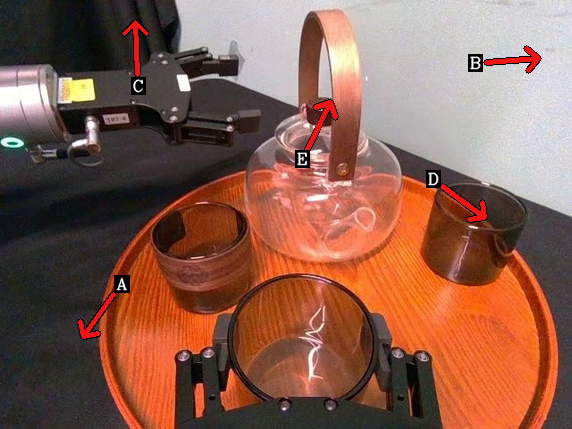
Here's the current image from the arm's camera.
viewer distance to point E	280 mm
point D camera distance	295 mm
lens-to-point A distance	258 mm
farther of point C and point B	point C
